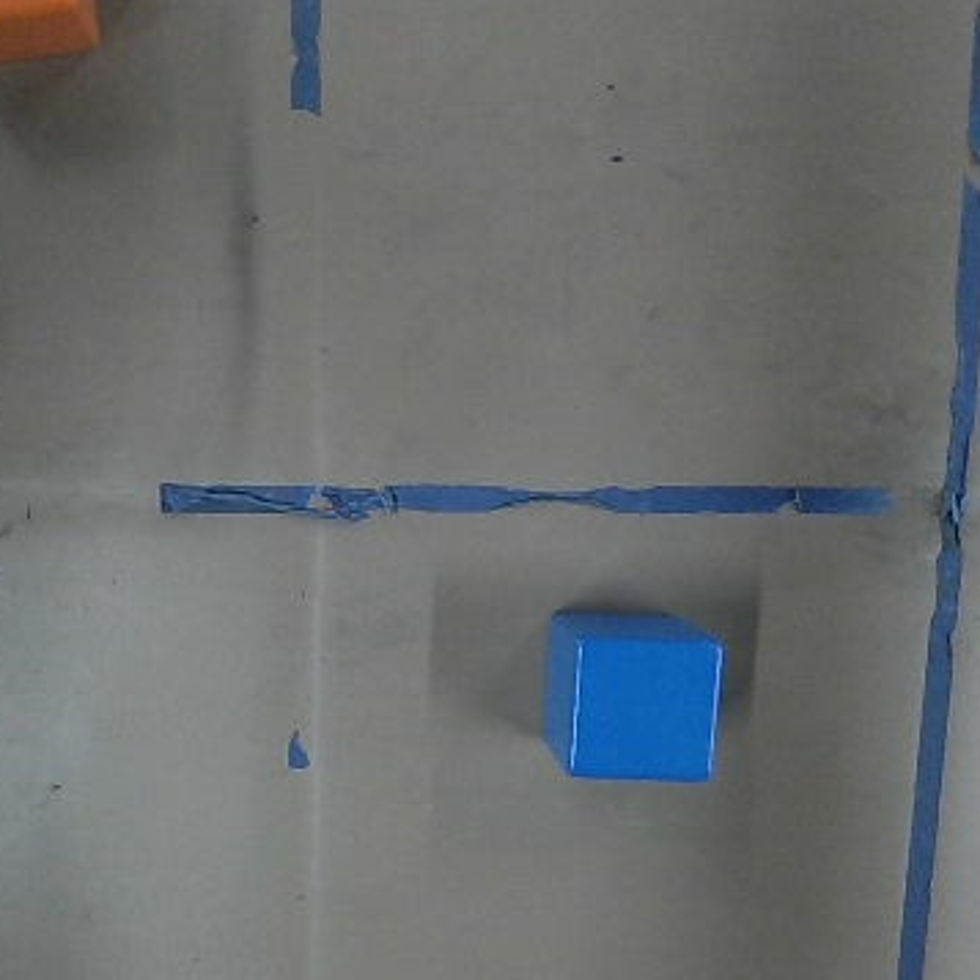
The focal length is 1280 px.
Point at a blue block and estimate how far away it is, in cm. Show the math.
Position in the image: (630, 676)
Opposite edges: (546, 694), (719, 700)
Span in the image = sqrt((719 - 546)**2 + (700 - 694)**2) = 173 px
Physical span ~ 6.0 cm
Depth = focal length * physical span / span in the image = 1280 * 6.0 / 173 = 44.4 cm
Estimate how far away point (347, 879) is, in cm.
48.7
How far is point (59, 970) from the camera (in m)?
0.493
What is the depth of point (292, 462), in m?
0.461
